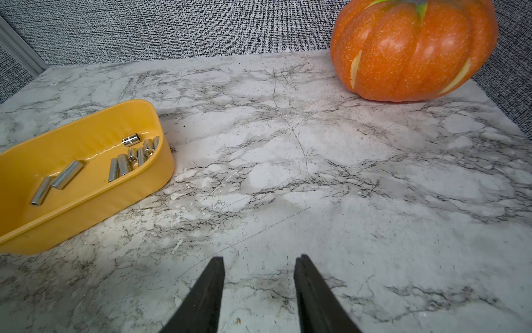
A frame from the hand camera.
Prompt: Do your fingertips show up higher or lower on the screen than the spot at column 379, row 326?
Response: higher

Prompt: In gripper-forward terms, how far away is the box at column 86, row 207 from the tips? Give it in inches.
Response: 4.6 inches

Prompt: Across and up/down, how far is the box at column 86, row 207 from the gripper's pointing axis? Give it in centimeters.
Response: 21.4 centimeters to the left, 6.2 centimeters down

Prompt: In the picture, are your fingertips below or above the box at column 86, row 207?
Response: below

